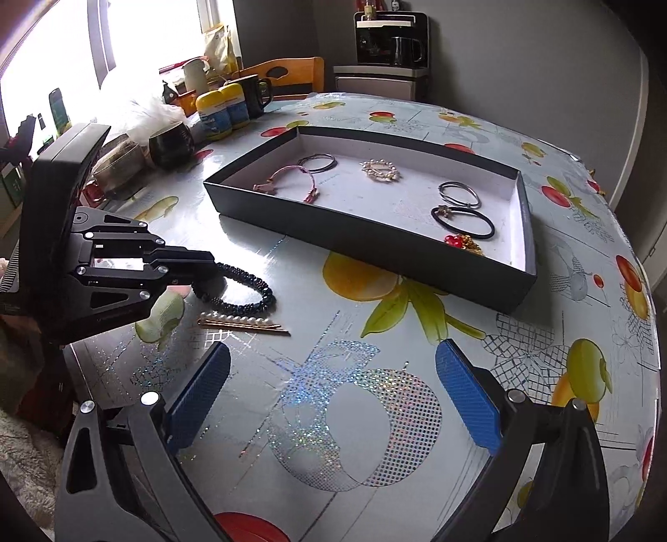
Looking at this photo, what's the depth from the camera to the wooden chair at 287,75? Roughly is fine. Roughly 27 inches from the viewpoint.
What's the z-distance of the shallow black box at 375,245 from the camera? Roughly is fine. That's 7 inches.
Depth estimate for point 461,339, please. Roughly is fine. 6 inches from the camera.
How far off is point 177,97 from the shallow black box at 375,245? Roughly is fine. I get 27 inches.
